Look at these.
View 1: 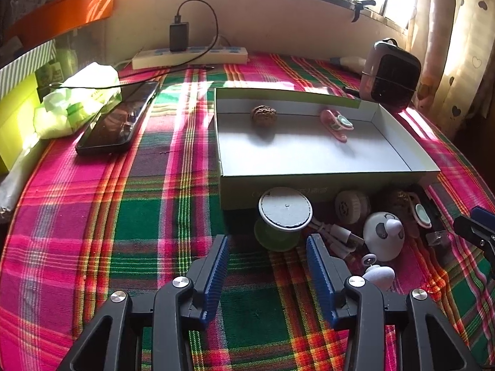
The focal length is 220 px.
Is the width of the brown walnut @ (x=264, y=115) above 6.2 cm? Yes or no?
no

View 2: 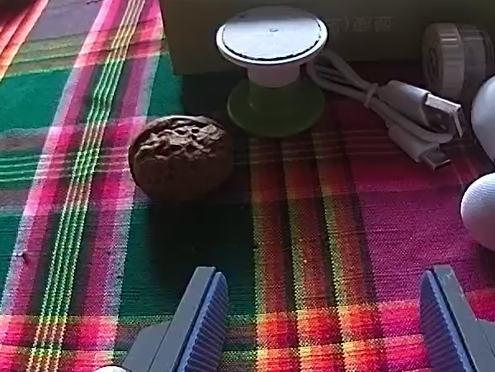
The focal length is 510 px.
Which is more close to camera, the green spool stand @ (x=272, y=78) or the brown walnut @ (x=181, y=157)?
brown walnut

